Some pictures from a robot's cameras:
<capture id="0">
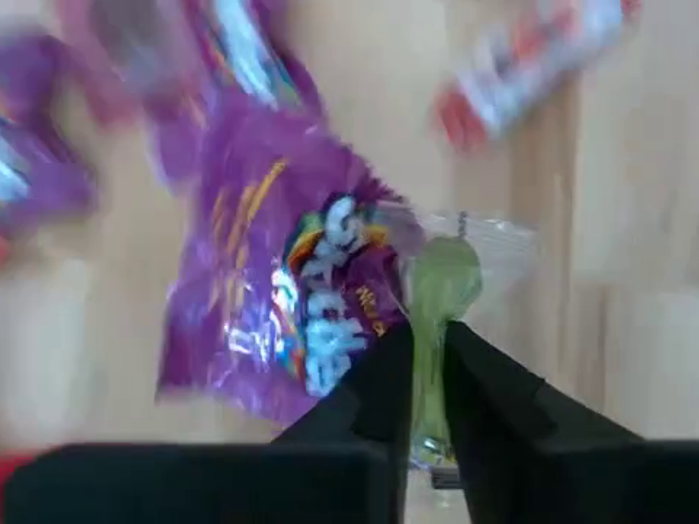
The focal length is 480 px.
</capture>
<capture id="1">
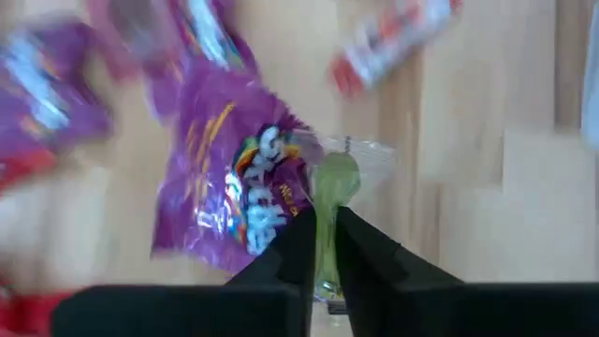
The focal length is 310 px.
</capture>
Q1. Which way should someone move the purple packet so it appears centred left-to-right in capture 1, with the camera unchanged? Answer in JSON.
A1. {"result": "right"}

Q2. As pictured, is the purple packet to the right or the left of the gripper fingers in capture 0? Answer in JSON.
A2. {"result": "left"}

